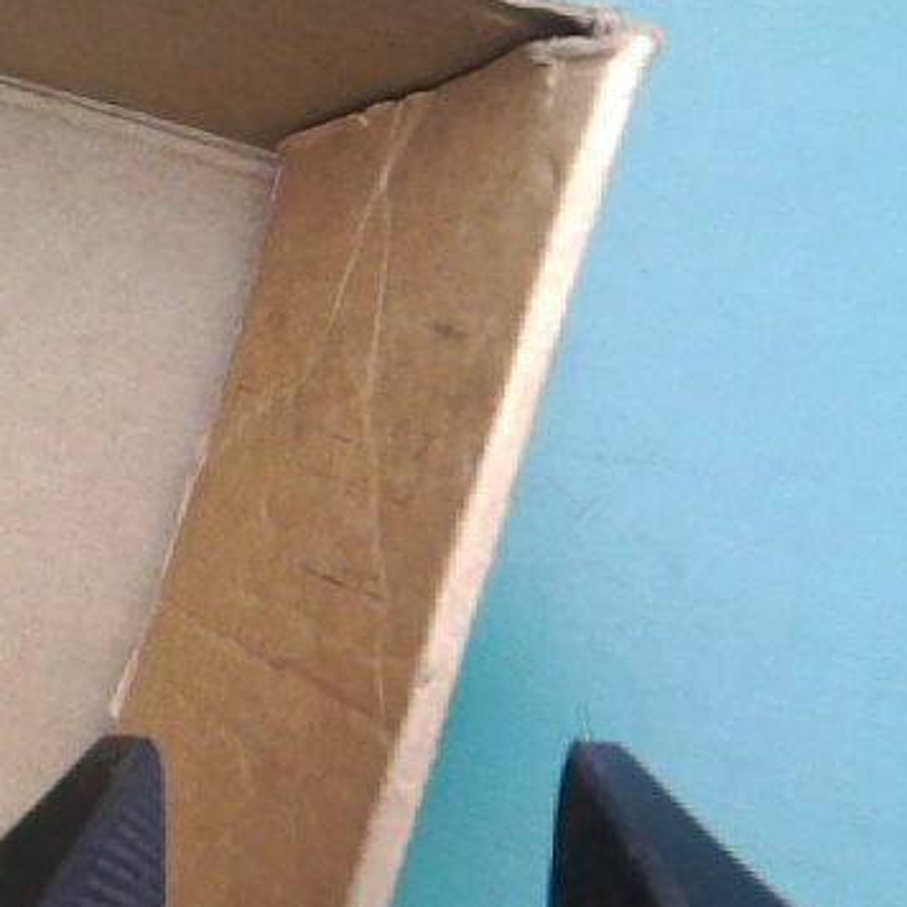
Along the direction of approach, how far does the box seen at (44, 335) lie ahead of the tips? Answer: Roughly 0.150 metres.
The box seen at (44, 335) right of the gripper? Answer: No.
